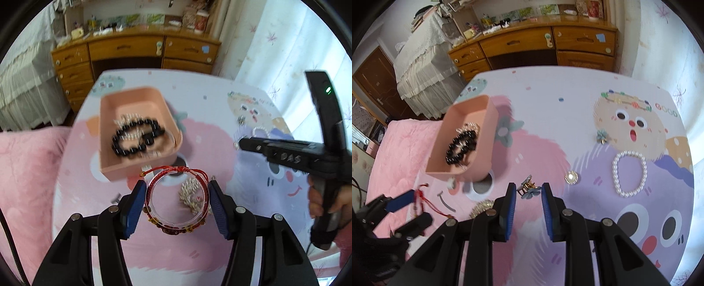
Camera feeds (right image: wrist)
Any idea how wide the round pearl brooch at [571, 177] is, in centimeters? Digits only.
2.0
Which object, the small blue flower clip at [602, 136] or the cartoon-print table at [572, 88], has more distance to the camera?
cartoon-print table
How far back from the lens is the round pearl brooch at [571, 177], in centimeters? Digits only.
19.0
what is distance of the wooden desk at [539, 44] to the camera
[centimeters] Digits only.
58.8
